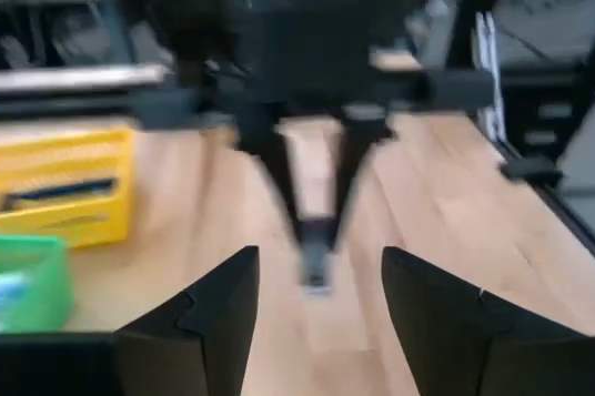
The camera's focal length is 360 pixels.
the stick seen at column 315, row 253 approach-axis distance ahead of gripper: 7.6 cm
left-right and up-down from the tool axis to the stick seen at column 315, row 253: 0.3 cm right, 3.6 cm down
